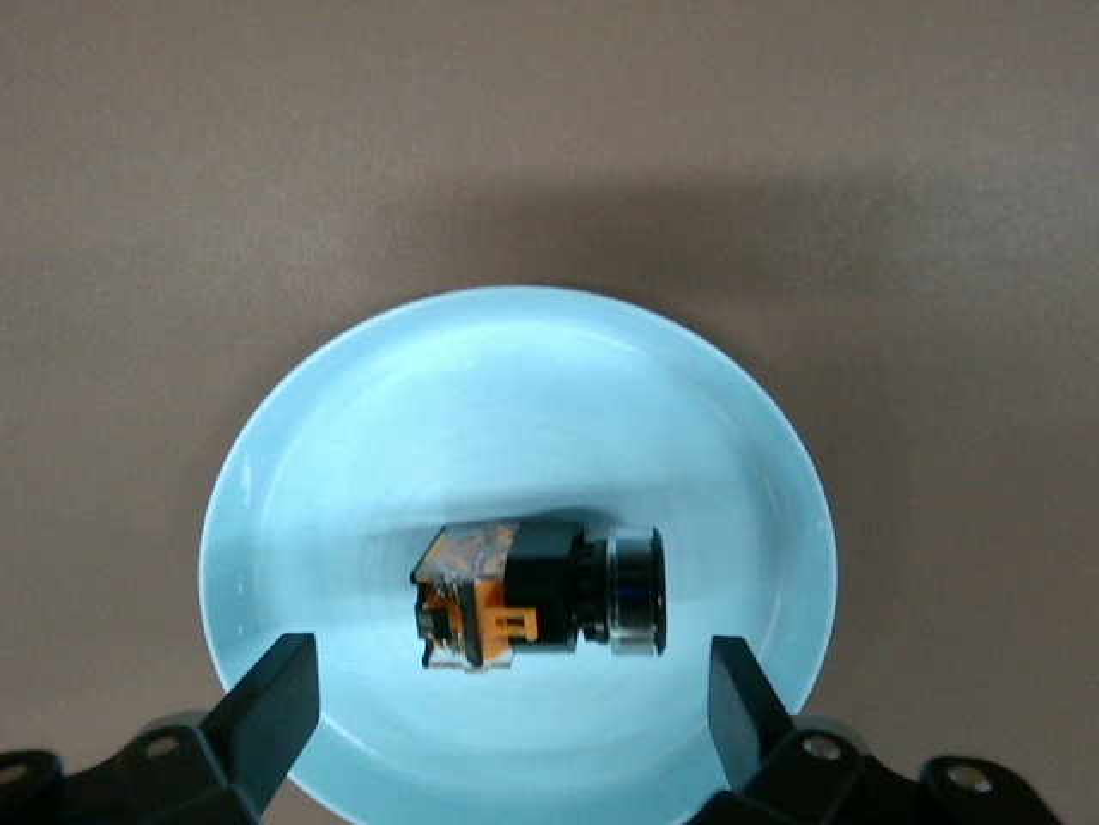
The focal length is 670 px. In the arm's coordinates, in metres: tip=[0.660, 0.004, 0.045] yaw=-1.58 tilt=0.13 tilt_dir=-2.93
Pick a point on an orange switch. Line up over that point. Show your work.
Orange switch: pixel (536, 597)
Spot straight below the gripper: (514, 646)
Offset right in the image: about 0.007 m
Offset up in the image: about 0.014 m
Image right, in the arm's axes = (cos(yaw), sin(yaw)) = (cos(-1.58), sin(-1.58)) = (-0.009, -1.000)
Image up, in the arm's axes = (-sin(yaw), cos(yaw)) = (1.000, -0.009)
Move = offset right * image right + offset up * image up = 0.007 * (-0.009, -1.000) + 0.014 * (1.000, -0.009) = (0.014, -0.007) m
New position = tip + move = (0.660, 0.004) + (0.014, -0.007) = (0.674, -0.003) m
Distance to move = sqrt(0.014^2 + (-0.007)^2) = 0.016 m
Lined up before the move (within 0.02 m)? 0.016 < 0.02, so yes
